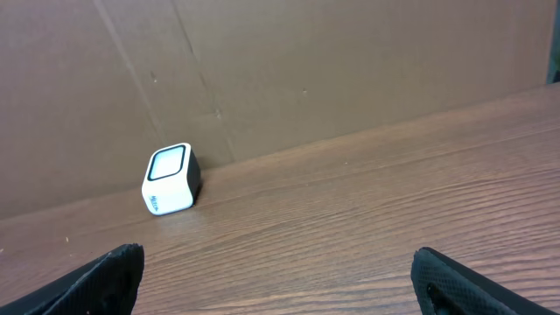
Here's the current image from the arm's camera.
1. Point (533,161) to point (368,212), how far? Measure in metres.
0.23 metres.
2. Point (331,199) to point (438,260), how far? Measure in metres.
0.35 metres.
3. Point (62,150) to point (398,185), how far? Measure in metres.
0.75 metres.
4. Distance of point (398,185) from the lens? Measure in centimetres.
41 centimetres.
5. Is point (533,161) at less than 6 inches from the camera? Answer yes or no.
No.
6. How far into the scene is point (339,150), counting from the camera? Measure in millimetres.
570 millimetres.
